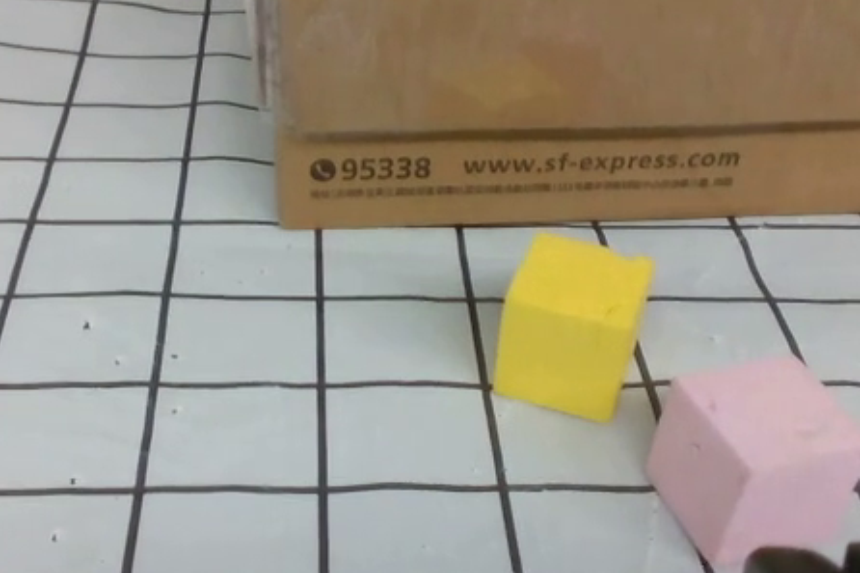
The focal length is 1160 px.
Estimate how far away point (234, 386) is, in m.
0.333
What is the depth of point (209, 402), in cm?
32.8
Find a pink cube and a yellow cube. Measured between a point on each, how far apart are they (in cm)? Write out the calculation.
Pink cube: at (754, 456), depth ≈ 27.0 cm
Yellow cube: at (571, 325), depth ≈ 30.6 cm
Offset in the image plane ≈ 4.7 cm
Depth offset = 30.6 − 27.0 = 3.6 cm
Total distance = √(offset in the image plane² + depth offset²) = √(4.7² + 3.6²) = 5.9 cm
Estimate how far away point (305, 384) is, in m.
0.334
